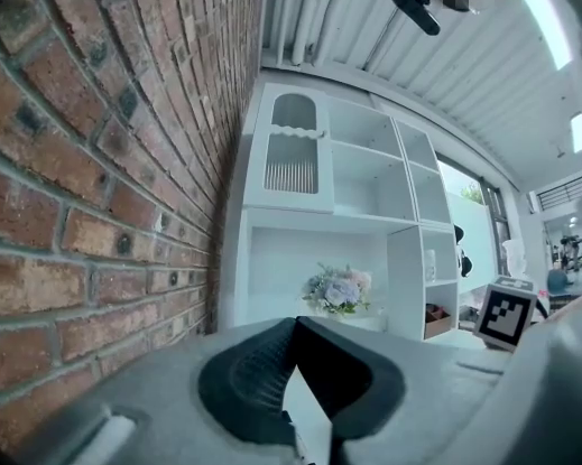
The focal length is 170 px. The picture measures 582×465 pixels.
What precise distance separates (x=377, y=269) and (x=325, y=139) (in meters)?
0.702

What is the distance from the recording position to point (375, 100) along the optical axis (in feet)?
4.181

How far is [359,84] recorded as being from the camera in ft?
3.974

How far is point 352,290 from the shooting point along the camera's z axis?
0.377m

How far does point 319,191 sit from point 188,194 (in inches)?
15.35

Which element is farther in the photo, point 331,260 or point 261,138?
point 331,260

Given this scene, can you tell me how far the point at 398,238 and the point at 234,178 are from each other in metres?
0.874

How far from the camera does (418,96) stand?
132.0 centimetres

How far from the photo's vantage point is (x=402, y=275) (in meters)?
0.685

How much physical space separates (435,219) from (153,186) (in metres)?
1.143

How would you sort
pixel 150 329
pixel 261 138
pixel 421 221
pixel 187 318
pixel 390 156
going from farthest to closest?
pixel 390 156 → pixel 421 221 → pixel 261 138 → pixel 187 318 → pixel 150 329

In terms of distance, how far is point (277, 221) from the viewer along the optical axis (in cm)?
66.7

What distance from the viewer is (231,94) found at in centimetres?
57.3

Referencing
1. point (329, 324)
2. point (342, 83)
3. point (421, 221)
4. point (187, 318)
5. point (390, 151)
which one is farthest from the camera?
point (342, 83)

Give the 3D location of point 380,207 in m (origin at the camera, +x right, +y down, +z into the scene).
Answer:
(0.486, -0.136, 0.851)

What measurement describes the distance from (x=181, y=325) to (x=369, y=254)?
0.870 meters

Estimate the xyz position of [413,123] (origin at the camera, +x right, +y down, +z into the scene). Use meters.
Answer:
(1.337, -1.211, 1.434)

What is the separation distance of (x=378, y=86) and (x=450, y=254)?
1.589 meters

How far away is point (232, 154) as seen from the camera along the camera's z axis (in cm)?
78.5

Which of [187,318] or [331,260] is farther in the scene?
[331,260]

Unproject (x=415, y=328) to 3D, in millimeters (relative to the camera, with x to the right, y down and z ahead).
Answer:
(519, 404, 553)

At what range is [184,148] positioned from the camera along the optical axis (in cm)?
33.2

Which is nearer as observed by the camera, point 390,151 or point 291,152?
point 291,152
